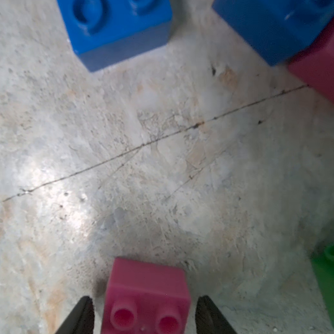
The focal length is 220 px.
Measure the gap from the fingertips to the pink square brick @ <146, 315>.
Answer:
About 0.013 m from the pink square brick @ <146, 315>.
